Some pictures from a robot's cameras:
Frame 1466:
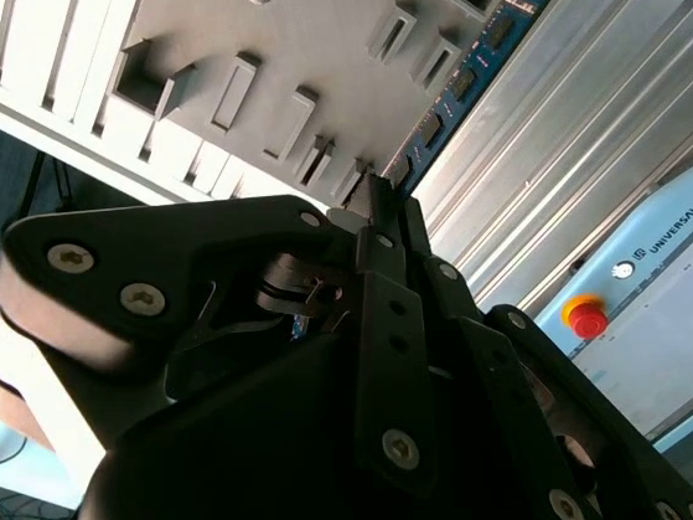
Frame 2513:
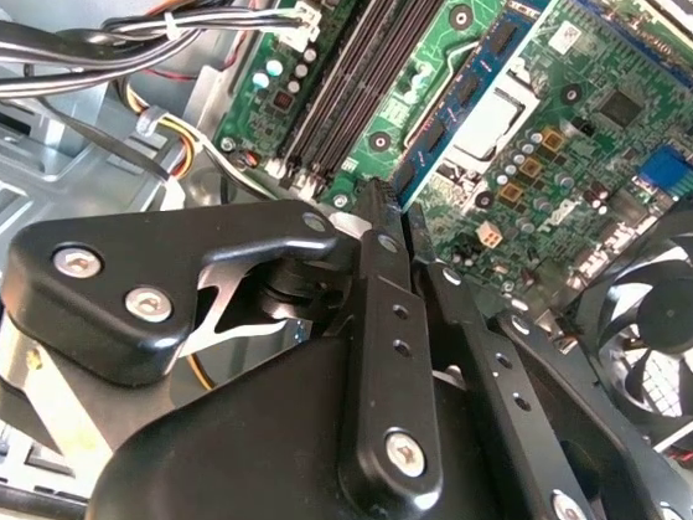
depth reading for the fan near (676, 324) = 219mm
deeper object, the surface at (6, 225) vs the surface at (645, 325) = The surface at (645, 325)
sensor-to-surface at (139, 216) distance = 90mm
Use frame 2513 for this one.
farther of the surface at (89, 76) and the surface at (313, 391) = The surface at (89, 76)
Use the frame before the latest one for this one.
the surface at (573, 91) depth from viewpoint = 349mm
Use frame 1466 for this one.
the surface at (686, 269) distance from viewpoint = 395mm
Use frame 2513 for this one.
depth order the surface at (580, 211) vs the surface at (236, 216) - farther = The surface at (580, 211)
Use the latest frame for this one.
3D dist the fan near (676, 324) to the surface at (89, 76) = 269mm
